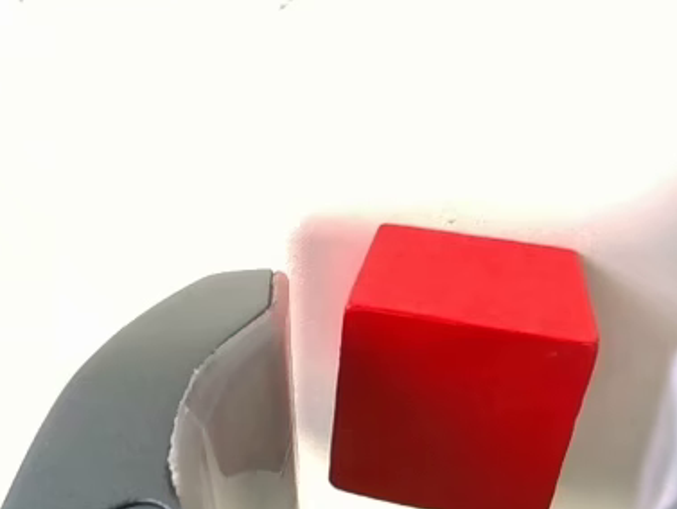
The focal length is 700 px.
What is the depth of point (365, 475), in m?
0.13
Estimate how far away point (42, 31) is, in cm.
14.4
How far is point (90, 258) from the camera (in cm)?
16.8
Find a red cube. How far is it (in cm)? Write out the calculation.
Pixel: (465, 380)
Edges: (341, 349), (582, 397)
Size in pixels = √((582 - 341)² + (397 - 349)²) = 246 px
True size ≈ 3.9 cm
Distance = focal length × true size / size in pixels = 700 × 3.9 / 246 = 11.1 cm
